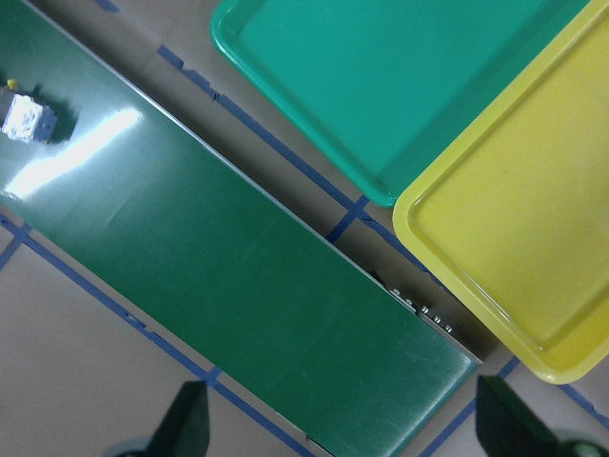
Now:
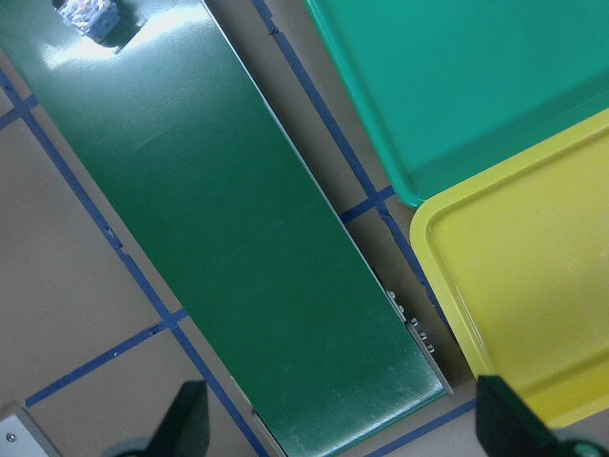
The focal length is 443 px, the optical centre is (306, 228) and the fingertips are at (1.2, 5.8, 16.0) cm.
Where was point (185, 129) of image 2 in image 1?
[143, 191]
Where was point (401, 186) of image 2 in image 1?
[371, 190]
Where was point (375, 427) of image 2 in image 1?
[423, 417]
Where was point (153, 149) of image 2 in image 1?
[122, 219]
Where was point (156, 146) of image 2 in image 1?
[123, 215]
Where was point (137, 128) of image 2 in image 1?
[101, 204]
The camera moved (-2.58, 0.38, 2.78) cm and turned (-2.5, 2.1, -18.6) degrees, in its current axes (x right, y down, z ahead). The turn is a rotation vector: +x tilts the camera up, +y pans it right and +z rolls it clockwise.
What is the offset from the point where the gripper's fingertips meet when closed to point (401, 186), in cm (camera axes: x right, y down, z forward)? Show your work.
Same point in image 1: (371, 190)
Lens distortion: small
With the camera's turn undone = (371, 190) rotated by (2.5, -2.1, 18.6) degrees = (367, 191)
Shift in x = 367 − 401 = -34 px
Pixels from centre = 367 − 306 = 61 px
Depth = (focal length × move right − pixels from centre × move ahead) ÷ shift = (443 × (-2.58) − 61 × 2.78) ÷ (-34) = (-1142.94 − 169.58) ÷ (-34) = -1312.52 ÷ (-34) = 38.6 cm
Right of the camera = (x − centre x) × depth ÷ focal length = (401 − 306) × 38.6 ÷ 443 = 8.3 cm
Down from the camera = (y − centre y) × depth ÷ focal length = (186 − 228) × 38.6 ÷ 443 = -3.7 cm
From the fingertips = (right, down, depth) − fingertips = (8.3, -3.7, 38.6) − (1.2, 5.8, 16.0) = (7.1, -9.5, 22.6) cm
Between the fingers? no
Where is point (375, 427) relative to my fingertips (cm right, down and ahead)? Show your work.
Same point in image 1: (423, 417)
Lens distortion: small
With the camera's turn undone = (423, 417) rotated by (2.5, -2.1, 18.6) degrees = (343, 418)
Shift in x = 343 − 375 = -32 px
Pixels from centre = 343 − 306 = 37 px
Depth = (focal length × move right − pixels from centre × move ahead) ÷ shift = (443 × (-2.58) − 37 × 2.78) ÷ (-32) = (-1142.94 − 102.86) ÷ (-32) = -1245.8 ÷ (-32) = 38.9 cm
Right of the camera = (x − centre x) × depth ÷ focal length = (375 − 306) × 38.9 ÷ 443 = 6.1 cm
Down from the camera = (y − centre y) × depth ÷ focal length = (427 − 228) × 38.9 ÷ 443 = 17.5 cm
From the fingertips = (right, down, depth) − fingertips = (6.1, 17.5, 38.9) − (1.2, 5.8, 16.0) = (4.9, 11.7, 22.9) cm
Between the fingers? no
